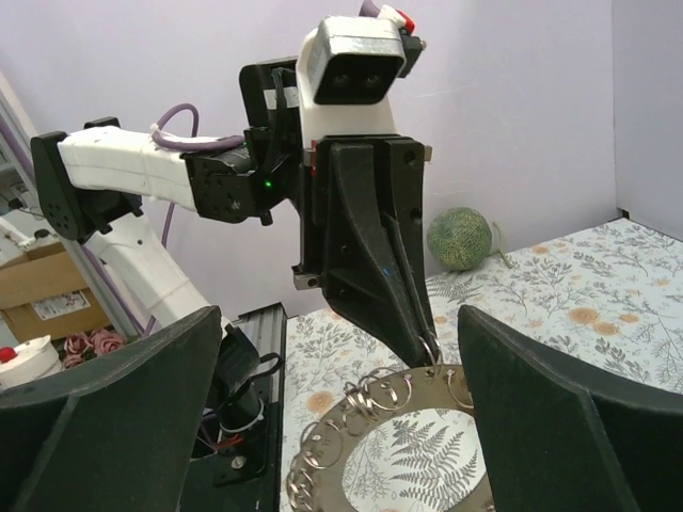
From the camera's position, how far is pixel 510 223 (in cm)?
87.2

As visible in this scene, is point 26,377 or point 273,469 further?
point 26,377

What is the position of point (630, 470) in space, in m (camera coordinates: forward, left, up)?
(0.060, -0.042, -0.031)

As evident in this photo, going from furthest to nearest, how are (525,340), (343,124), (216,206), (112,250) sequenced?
(112,250) → (216,206) → (343,124) → (525,340)

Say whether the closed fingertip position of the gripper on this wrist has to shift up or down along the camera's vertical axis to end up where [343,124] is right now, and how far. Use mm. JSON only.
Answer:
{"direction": "up", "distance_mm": 97}

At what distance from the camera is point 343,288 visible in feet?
0.84

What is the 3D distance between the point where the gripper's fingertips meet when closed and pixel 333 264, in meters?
0.10

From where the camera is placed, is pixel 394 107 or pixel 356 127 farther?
pixel 394 107

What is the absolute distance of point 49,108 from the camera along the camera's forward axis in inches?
27.20

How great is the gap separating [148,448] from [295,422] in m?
0.52

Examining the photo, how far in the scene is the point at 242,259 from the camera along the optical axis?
847 mm

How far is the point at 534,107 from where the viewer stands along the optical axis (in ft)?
2.58

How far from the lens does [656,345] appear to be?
1.712 feet

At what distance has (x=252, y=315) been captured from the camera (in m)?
0.89

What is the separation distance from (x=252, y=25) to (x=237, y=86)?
0.10 meters

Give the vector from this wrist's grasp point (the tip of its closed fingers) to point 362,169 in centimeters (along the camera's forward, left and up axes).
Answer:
(7.5, -1.2, 6.8)

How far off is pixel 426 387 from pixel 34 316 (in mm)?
1042

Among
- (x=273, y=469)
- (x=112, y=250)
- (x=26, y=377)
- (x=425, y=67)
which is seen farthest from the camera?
(x=425, y=67)

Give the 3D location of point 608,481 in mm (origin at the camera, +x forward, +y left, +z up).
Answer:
(65, -42, -35)

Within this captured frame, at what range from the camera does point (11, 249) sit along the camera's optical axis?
3.405 feet

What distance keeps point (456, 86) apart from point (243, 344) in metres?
0.58

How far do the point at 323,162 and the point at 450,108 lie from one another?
2.058 feet

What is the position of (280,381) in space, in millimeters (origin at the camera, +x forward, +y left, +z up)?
(665, 98, -191)

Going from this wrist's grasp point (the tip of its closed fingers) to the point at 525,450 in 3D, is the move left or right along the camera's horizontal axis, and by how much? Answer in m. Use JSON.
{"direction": "right", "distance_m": 0.043}

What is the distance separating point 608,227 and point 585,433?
0.88 metres

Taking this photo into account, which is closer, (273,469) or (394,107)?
(273,469)

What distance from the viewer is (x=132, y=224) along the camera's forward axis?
1.639 ft
